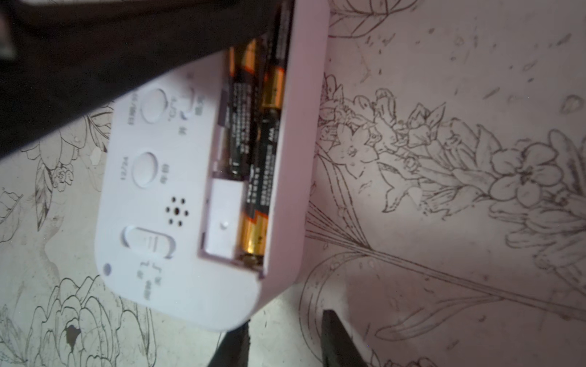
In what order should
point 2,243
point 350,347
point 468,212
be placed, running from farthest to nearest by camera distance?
1. point 2,243
2. point 468,212
3. point 350,347

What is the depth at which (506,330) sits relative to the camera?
0.090 metres

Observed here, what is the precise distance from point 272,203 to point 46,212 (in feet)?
0.684

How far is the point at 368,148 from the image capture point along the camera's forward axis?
110 millimetres

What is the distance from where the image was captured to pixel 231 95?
8.3cm

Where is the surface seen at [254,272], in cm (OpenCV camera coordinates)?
(-1.2, 2.6, 7.5)

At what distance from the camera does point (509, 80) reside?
9.7 cm

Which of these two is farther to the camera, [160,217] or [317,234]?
[317,234]

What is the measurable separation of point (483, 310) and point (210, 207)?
105mm

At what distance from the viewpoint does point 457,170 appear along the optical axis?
0.325 feet

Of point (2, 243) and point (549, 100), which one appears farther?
point (2, 243)

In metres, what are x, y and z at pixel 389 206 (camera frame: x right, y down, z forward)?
(0.041, 0.009, 0.106)

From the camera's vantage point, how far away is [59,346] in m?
0.164

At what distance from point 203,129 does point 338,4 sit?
0.297 feet

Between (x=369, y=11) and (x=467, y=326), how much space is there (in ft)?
0.425

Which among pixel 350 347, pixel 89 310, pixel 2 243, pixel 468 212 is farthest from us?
pixel 2 243

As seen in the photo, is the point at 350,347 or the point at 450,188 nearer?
the point at 350,347

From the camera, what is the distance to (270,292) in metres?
0.082

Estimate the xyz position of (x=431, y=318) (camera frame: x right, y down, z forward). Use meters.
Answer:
(0.054, 0.049, 0.098)

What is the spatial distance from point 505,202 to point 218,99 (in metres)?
0.109

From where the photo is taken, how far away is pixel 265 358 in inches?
4.61

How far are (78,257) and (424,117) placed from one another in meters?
0.225

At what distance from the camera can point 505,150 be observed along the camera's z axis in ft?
0.312
